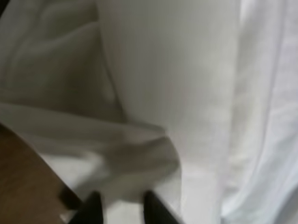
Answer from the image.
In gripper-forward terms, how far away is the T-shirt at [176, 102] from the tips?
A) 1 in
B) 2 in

B)

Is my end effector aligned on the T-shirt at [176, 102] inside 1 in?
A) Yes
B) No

B)

